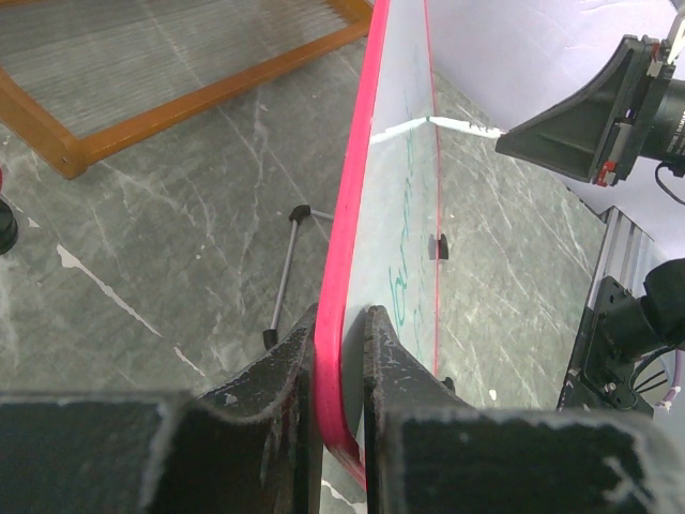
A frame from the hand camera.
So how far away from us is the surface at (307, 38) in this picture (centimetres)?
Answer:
60.8
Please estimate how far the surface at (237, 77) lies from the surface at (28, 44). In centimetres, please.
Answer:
18.1
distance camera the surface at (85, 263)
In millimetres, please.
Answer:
346
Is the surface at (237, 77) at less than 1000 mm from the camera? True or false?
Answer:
True
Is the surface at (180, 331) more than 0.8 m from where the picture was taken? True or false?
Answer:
False
